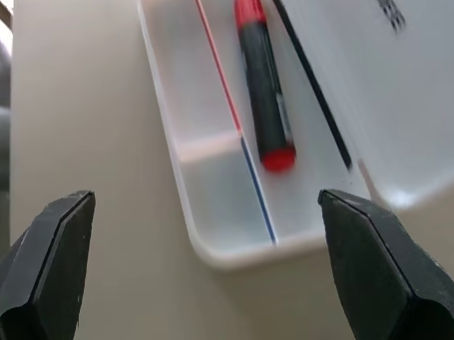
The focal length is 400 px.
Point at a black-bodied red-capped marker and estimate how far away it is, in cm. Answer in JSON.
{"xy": [274, 138], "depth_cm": 20.1}
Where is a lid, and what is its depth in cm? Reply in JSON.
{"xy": [396, 23], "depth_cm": 15.8}
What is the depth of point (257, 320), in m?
0.183
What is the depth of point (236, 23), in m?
0.241
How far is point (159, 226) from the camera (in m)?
0.209
